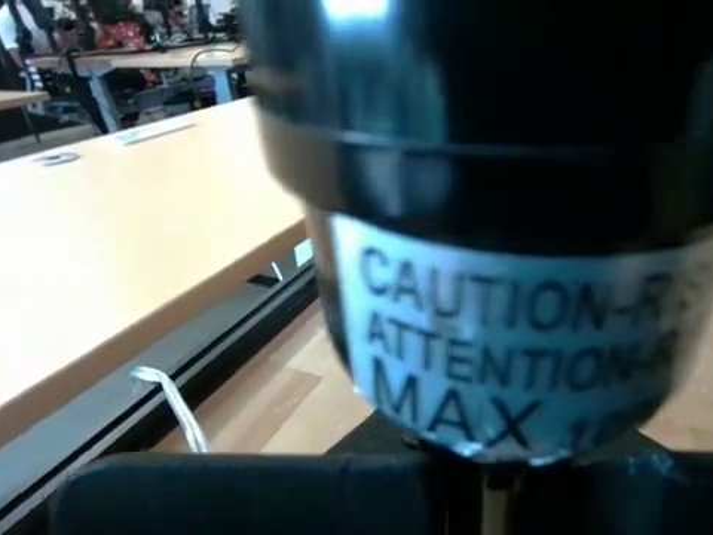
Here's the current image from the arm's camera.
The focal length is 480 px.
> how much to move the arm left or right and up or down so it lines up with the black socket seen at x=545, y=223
1 mm to the right / 45 mm up
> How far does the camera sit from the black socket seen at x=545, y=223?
43 mm
